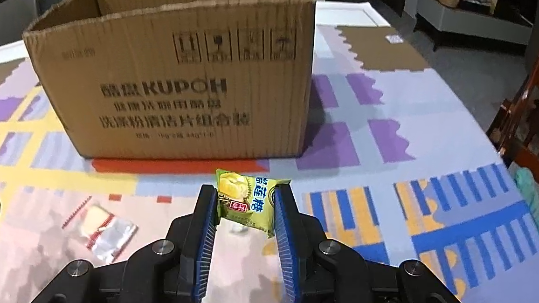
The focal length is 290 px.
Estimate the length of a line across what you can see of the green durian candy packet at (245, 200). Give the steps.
True size: about 2.1 cm
Edges: (238, 223), (253, 176)
Size in pixels = sqrt((253 - 238)^2 + (223 - 176)^2) = 49 px
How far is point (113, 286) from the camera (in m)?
0.060
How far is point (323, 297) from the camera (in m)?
0.060
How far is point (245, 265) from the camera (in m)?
0.187
